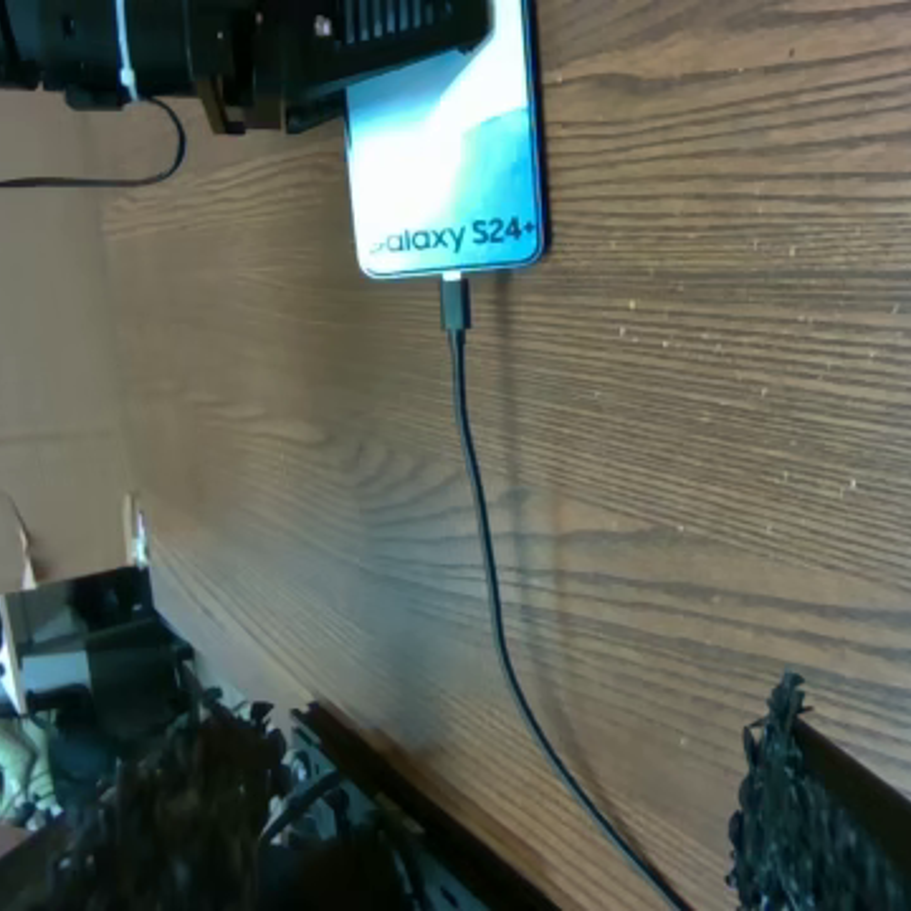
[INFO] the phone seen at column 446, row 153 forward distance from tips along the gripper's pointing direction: 28 cm
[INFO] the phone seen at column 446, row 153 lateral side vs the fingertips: Left
